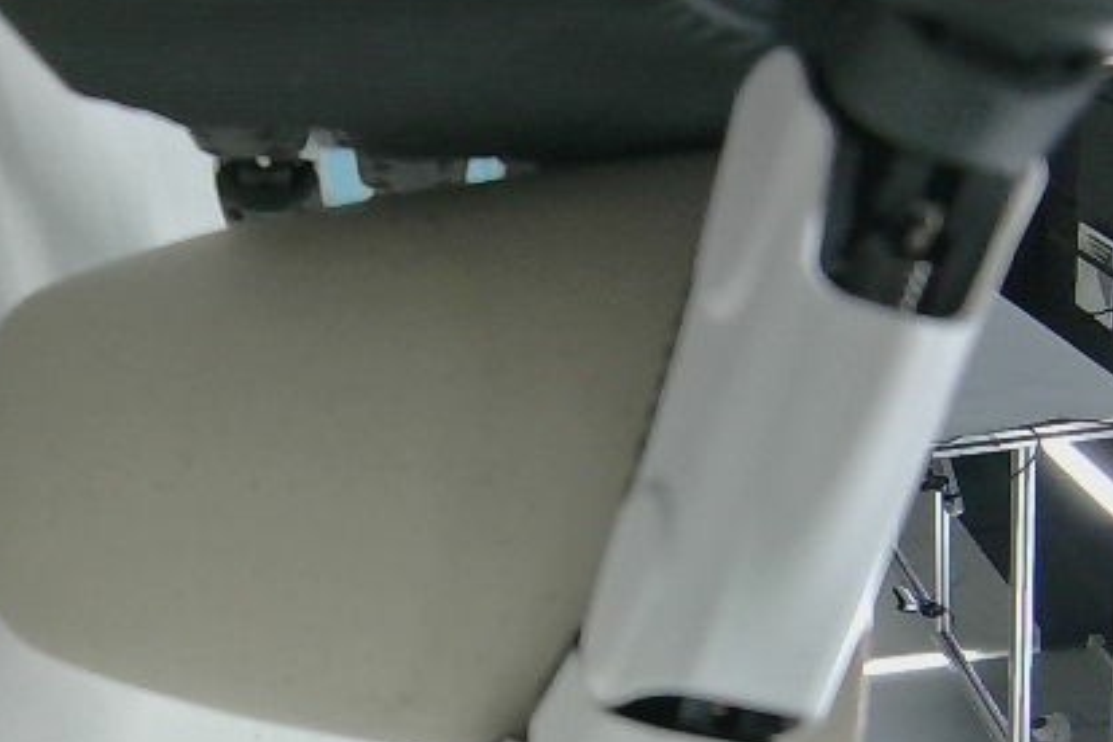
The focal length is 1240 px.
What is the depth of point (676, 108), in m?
0.095
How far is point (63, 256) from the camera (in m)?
0.239
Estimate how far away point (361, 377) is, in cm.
11.5
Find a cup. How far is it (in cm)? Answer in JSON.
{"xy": [329, 477], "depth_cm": 11.6}
